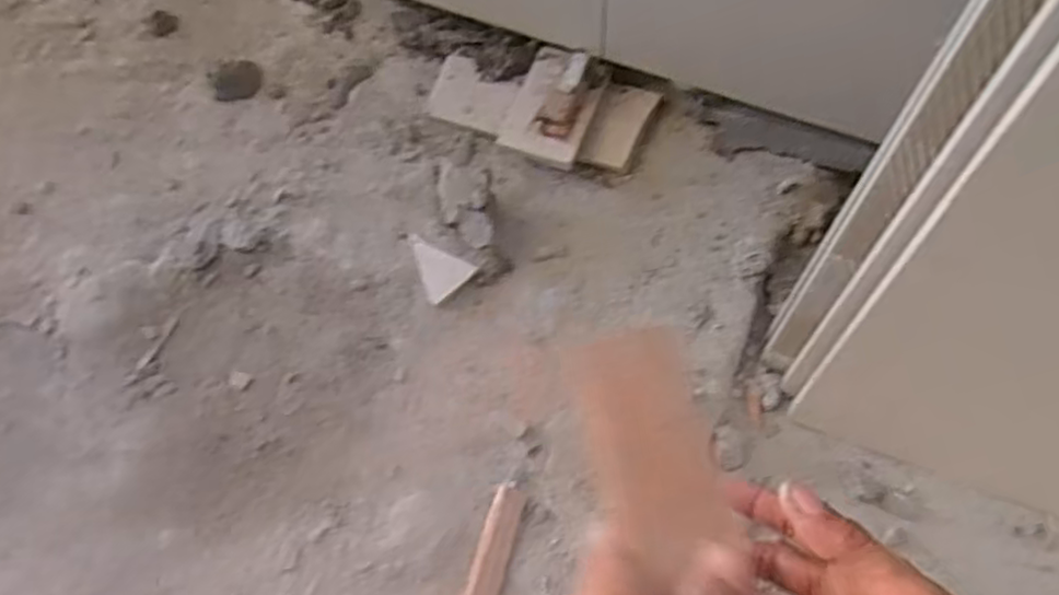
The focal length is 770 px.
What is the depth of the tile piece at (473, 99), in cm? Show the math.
Edge pixels: (434, 81), (507, 113)
Real span ≈ 5.8 cm
Apparent span = sqrt((507 - 434)^2 + (113 - 81)^2) = 80 px
Distance from the camera = focal length * real span / apparent span = 770 * 5.8 / 80 = 55.8 cm
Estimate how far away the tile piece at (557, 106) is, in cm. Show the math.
Edge pixels: (582, 52), (536, 160)
Real span ≈ 8.3 cm
Apparent span = sqrt((582 - 536)^2 + (160 - 52)^2) = 117 px
Distance from the camera = focal length * real span / apparent span = 770 * 8.3 / 117 = 54.6 cm
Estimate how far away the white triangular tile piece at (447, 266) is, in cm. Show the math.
Edge pixels: (407, 236), (477, 272)
Real span ≈ 5.3 cm
Apparent span = sqrt((477 - 407)^2 + (272 - 236)^2) = 79 px
Distance from the camera = focal length * real span / apparent span = 770 * 5.3 / 79 = 51.7 cm
